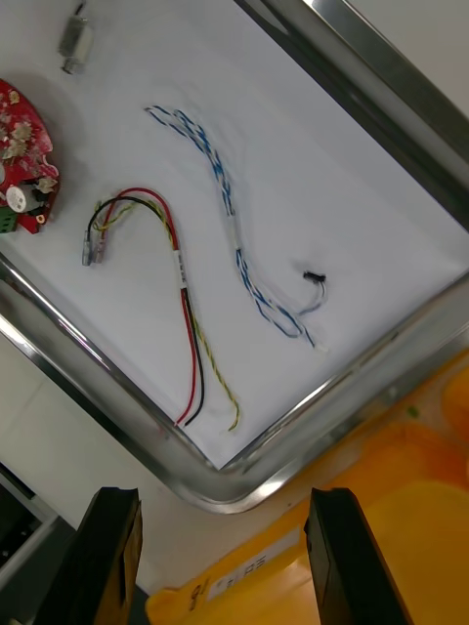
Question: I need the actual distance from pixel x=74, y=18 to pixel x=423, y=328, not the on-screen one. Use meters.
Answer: Close to 0.251 m.

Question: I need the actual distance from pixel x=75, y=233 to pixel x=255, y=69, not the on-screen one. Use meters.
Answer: Close to 0.146 m.

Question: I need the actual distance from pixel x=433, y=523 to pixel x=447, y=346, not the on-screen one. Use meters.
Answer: Close to 0.105 m.

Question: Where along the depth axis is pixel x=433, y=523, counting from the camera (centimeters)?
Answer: Around 21.4 cm.

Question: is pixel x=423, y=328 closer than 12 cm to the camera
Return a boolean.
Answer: false

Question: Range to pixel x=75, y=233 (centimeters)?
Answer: It's about 25.1 cm away.

